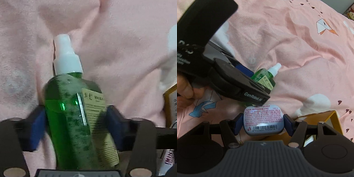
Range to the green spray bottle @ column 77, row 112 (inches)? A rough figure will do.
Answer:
Around 5 inches.
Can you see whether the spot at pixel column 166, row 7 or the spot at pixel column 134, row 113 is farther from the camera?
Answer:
The spot at pixel column 166, row 7.
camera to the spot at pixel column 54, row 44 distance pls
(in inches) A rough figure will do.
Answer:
Around 6 inches.
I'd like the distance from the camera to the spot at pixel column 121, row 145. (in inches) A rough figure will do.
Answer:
Around 4 inches.
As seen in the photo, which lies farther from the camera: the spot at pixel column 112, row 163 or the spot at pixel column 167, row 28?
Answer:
The spot at pixel column 167, row 28.
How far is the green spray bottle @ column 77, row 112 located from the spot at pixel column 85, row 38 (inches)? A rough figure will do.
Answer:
Around 3 inches.
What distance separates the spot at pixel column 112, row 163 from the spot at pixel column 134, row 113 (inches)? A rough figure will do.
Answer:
Around 2 inches.
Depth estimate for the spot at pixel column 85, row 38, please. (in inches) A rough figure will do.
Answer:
Around 7 inches.
